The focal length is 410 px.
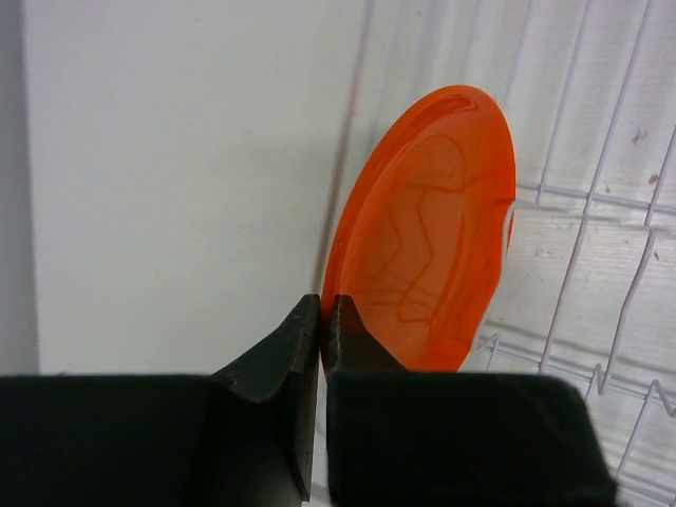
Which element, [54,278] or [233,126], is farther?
[54,278]

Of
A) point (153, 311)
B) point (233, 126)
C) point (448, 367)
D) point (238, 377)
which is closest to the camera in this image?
point (238, 377)

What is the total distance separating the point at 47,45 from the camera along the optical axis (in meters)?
0.408

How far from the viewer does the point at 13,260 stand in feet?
1.551

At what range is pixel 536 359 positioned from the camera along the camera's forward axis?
0.916ft

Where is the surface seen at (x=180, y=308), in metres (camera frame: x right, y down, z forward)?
(-0.150, 0.046, 0.385)

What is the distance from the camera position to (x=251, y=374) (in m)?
0.079

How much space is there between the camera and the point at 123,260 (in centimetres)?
40.4

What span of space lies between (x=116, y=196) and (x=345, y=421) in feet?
1.398

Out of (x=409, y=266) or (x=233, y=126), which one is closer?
(x=409, y=266)

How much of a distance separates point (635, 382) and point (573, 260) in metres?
0.087

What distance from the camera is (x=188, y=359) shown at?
1.274 feet

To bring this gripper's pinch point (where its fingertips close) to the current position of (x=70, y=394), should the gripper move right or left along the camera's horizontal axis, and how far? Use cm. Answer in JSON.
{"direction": "left", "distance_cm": 1.6}

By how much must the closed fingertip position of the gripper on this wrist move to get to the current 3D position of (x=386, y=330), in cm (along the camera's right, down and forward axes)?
(2.5, 1.4, 2.9)

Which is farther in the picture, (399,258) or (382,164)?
(399,258)

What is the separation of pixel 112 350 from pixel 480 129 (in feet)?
1.355

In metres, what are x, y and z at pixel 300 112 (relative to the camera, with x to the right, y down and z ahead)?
(-0.031, -0.113, 0.318)

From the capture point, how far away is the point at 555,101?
257 millimetres

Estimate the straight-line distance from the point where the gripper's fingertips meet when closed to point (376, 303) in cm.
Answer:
2.9

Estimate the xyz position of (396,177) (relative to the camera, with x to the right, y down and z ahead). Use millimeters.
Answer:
(21, -31, 156)

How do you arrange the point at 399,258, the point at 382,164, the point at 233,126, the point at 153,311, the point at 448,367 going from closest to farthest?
the point at 382,164
the point at 399,258
the point at 448,367
the point at 233,126
the point at 153,311

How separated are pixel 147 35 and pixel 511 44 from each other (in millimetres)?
305

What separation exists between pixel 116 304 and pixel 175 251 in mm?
98

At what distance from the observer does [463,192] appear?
0.193 meters

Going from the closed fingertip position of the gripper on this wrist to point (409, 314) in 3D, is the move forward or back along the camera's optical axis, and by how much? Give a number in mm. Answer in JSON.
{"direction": "forward", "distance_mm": 40}

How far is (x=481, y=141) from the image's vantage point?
0.622 ft

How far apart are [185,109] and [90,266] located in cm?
19.6
